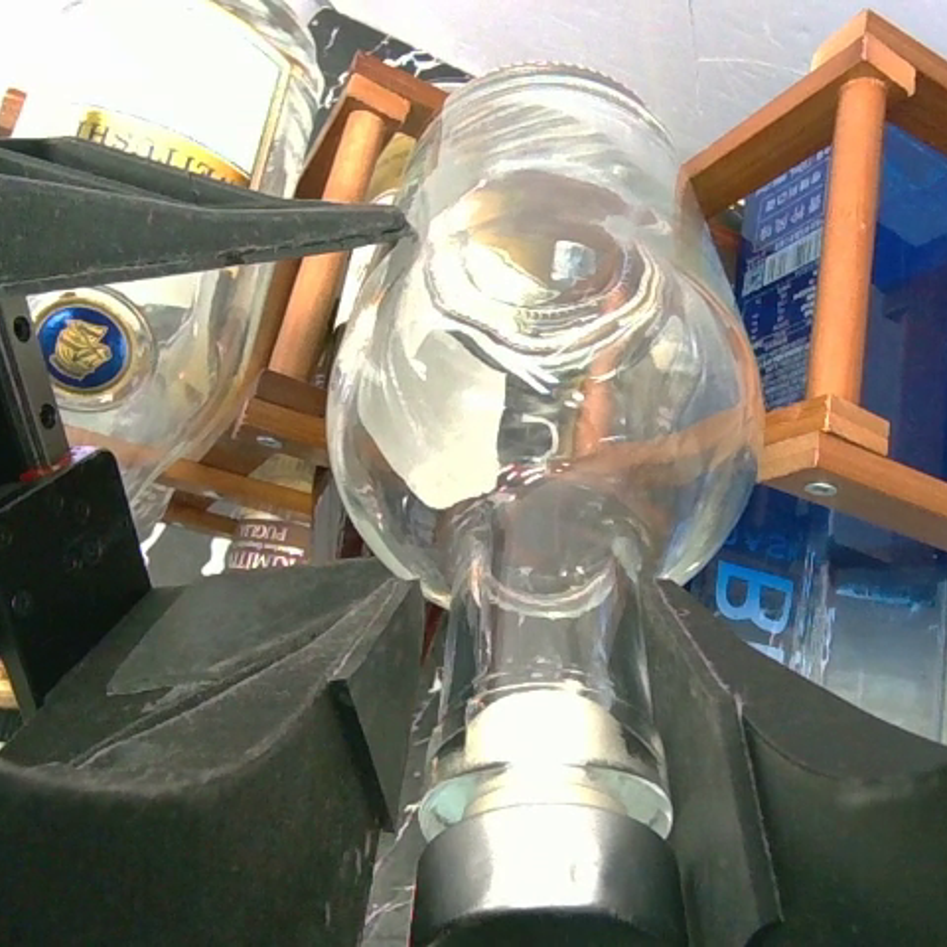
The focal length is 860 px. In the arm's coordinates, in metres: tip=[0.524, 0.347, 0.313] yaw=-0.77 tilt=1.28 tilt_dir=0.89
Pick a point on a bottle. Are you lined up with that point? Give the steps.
Bottle: pixel (178, 79)
Spot straight below the gripper: (527, 591)
Gap right in the picture ≈ -0.117 m
Gap up in the picture ≈ 0.179 m
Picture right, in the arm's axes = (cos(yaw), sin(yaw)) = (cos(-0.77), sin(-0.77)) = (0.718, -0.696)
Picture up, in the arm's axes = (-sin(yaw), cos(yaw)) = (0.696, 0.718)
Move = gap right × picture right + gap up × picture up = -0.117 × (0.718, -0.696) + 0.179 × (0.696, 0.718) = (0.041, 0.210) m
Goal = tip + move = (0.524, 0.347) + (0.041, 0.210) = (0.565, 0.557) m
Distance to move = √(0.041² + 0.210²) = 0.214 m
Lined up (within 0.02 m)? 0.214 ≥ 0.02, so no
